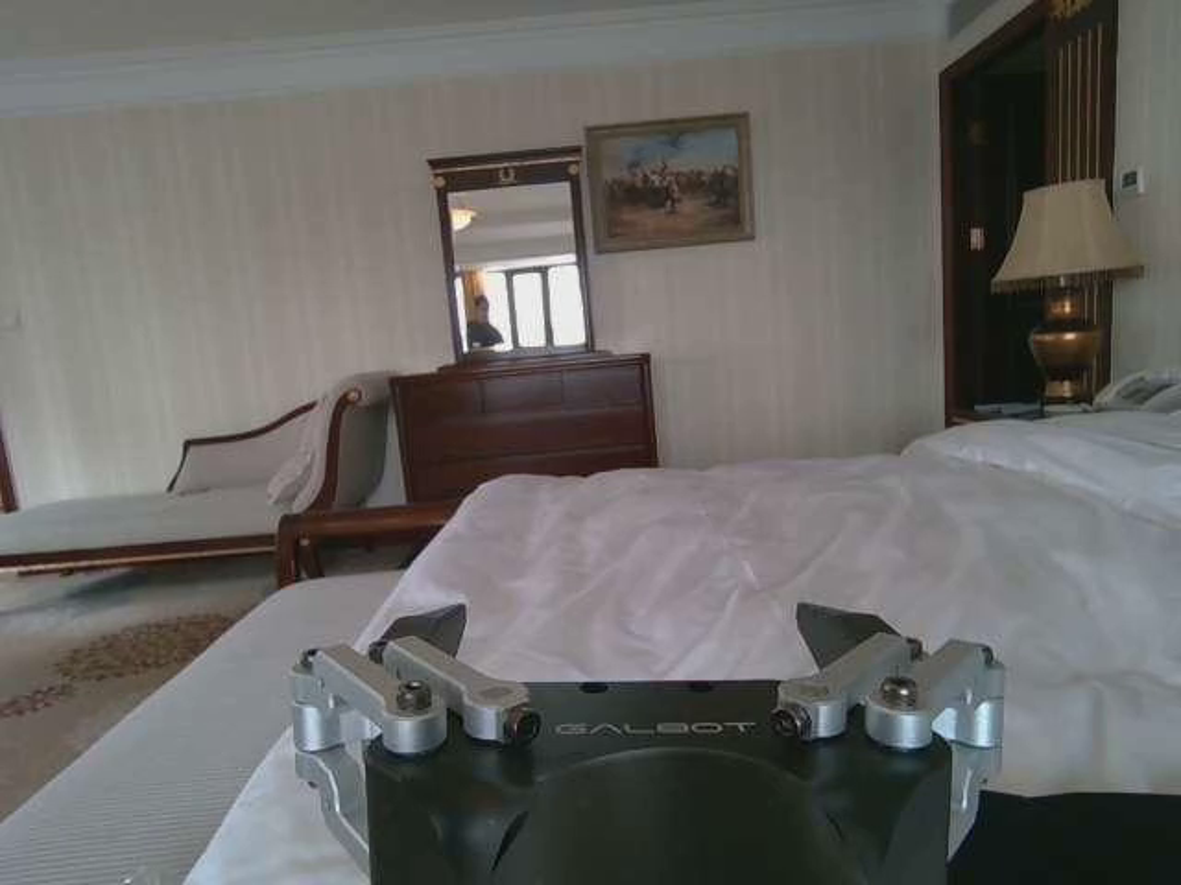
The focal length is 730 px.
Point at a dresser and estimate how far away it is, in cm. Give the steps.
Position in the image: (560, 415)
Opposite edges: (398, 439), (651, 405)
Size in pixels = √((651 - 398)² + (439 - 405)²) = 255 px
Actual size ≈ 114.6 cm
Depth = focal length · actual size / size in pixels = 730 · 114.6 / 255 = 328.1 cm
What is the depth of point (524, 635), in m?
0.798
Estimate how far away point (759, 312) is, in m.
3.707
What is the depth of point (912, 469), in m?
1.532
